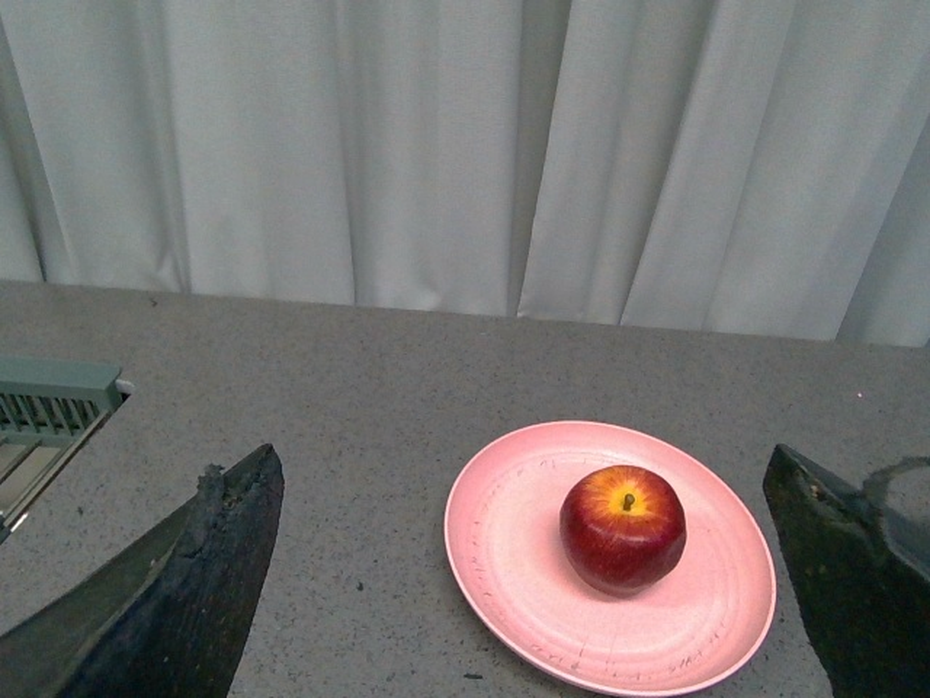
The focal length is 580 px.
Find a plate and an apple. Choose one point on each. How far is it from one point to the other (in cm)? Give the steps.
Plate: pixel (670, 640), depth ≈ 36.4 cm
Apple: pixel (621, 516), depth ≈ 36.1 cm
Difference in the image plane ≈ 8.6 cm
Depth difference = 36.4 - 36.1 = 0.3 cm
Distance = √(difference in the image plane² + depth difference²) = √(8.6² + 0.3²) = 8.6 cm
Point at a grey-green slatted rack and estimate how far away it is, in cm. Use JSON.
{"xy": [53, 400], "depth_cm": 57.6}
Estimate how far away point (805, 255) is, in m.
0.65
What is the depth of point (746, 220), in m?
0.64
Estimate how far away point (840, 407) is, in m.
0.60
